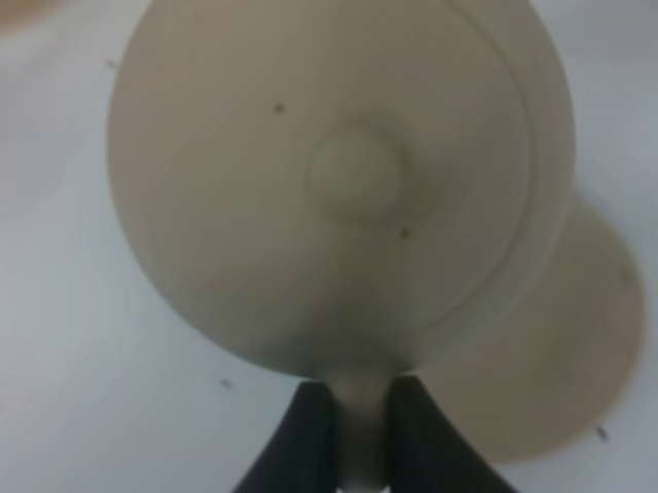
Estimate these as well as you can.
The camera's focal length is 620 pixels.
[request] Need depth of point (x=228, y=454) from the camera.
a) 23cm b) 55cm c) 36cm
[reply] a)
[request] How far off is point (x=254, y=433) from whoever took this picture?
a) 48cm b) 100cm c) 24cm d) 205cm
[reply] c)
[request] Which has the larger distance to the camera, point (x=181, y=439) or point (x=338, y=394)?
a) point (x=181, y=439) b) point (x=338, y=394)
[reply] a)
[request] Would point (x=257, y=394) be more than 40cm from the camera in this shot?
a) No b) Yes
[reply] a)
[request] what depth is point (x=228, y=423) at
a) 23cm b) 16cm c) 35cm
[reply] a)
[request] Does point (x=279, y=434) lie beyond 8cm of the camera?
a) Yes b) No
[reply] a)
